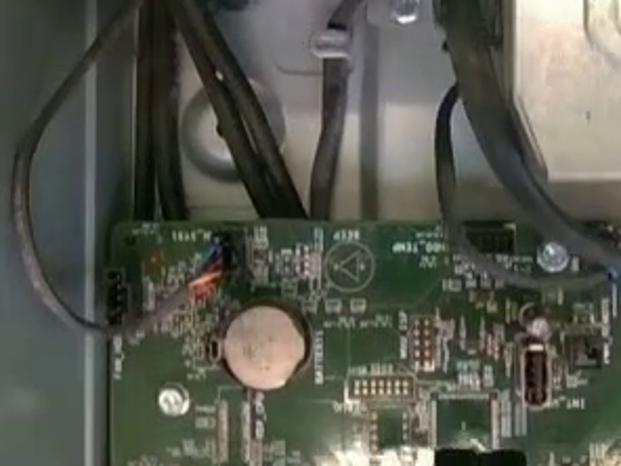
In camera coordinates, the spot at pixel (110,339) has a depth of 22.0 cm.
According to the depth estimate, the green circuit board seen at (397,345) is 20.8 cm from the camera.
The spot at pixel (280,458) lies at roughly 21.4 cm from the camera.
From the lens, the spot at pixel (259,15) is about 22.7 cm away.
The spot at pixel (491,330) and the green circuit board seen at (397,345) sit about 2.4 cm from each other.
